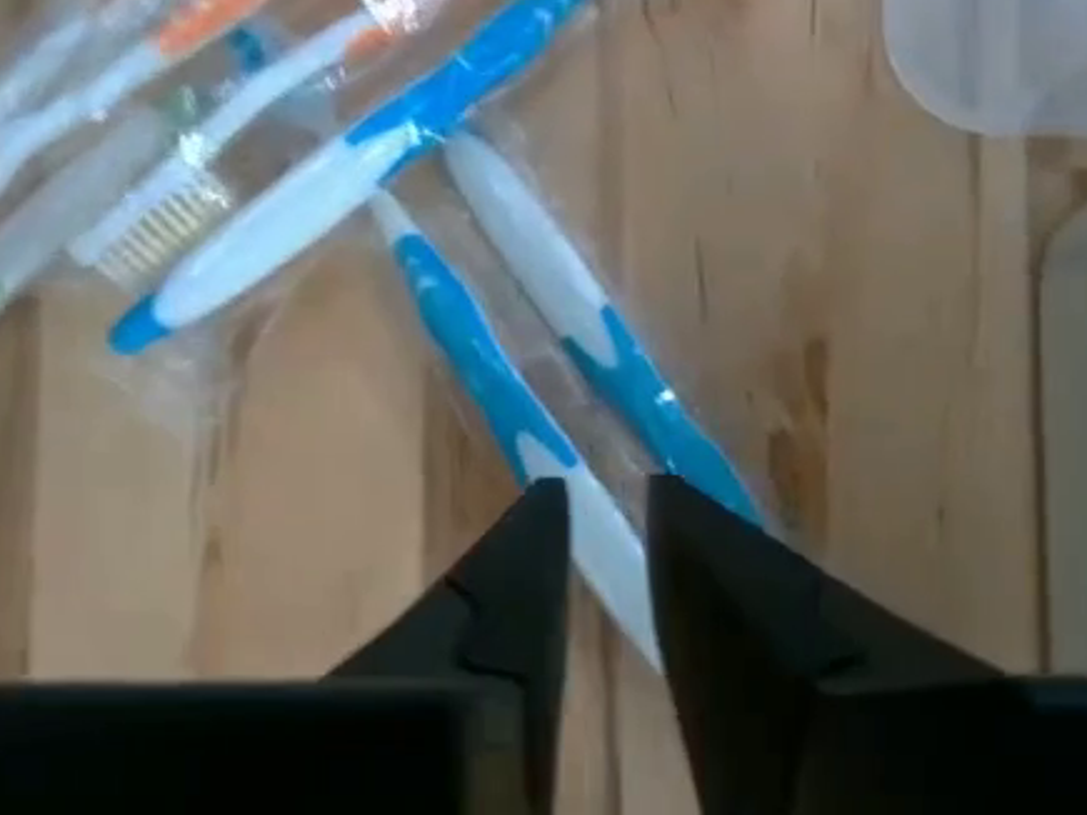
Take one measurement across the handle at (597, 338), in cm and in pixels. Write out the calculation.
Actual size ≈ 1.4 cm
Opposite edges: (570, 358), (622, 320)
Size in the image = sqrt((622 - 570)^2 + (358 - 320)^2) = 64 px
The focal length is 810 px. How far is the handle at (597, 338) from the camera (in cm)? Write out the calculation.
Depth = focal length * actual size / size in the image = 810 * 1.4 / 64 = 17.7 cm
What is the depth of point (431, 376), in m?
0.175
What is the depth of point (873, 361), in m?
0.171
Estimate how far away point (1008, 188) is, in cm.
17.1
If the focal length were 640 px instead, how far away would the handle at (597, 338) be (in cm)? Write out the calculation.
Depth = focal length * actual size / size in the image = 640 * 1.4 / 64 = 14.0 cm
